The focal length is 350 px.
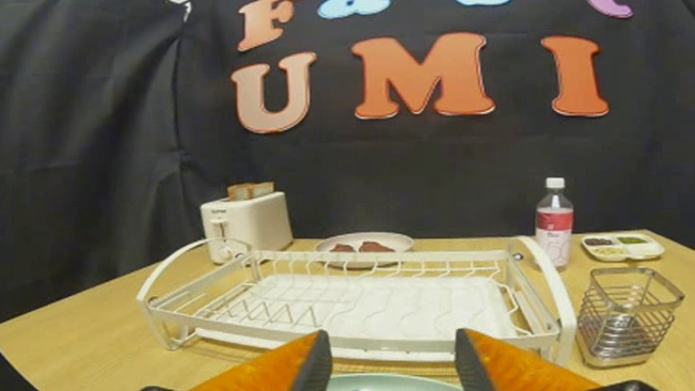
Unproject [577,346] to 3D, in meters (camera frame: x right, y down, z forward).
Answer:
(0.231, 0.175, 0.267)

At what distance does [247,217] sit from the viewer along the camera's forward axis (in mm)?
655

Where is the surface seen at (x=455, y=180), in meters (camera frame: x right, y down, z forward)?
(0.254, -0.044, 0.799)

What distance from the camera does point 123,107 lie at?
36.04 inches

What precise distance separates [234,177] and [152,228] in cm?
32.5

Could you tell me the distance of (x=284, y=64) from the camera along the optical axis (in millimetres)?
932

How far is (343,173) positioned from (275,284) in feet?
1.438

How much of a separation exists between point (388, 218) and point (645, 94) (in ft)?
2.590

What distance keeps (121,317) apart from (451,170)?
0.761m

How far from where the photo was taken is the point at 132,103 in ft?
3.097

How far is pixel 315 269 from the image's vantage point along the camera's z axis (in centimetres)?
61.4

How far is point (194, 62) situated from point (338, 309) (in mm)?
1034

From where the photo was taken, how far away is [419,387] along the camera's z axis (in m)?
0.236

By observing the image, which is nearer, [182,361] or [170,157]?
[182,361]

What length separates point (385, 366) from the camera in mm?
300

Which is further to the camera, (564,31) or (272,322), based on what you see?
(564,31)

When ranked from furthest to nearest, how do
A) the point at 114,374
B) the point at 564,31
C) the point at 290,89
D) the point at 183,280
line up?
the point at 290,89 > the point at 564,31 > the point at 183,280 > the point at 114,374

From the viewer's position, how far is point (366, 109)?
860 millimetres

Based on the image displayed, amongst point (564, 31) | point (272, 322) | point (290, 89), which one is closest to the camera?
point (272, 322)

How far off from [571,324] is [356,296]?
1.054 ft

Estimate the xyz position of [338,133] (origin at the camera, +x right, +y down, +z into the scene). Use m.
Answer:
(-0.024, -0.185, 0.888)

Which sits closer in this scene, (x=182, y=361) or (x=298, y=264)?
(x=182, y=361)

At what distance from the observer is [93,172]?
2.746ft
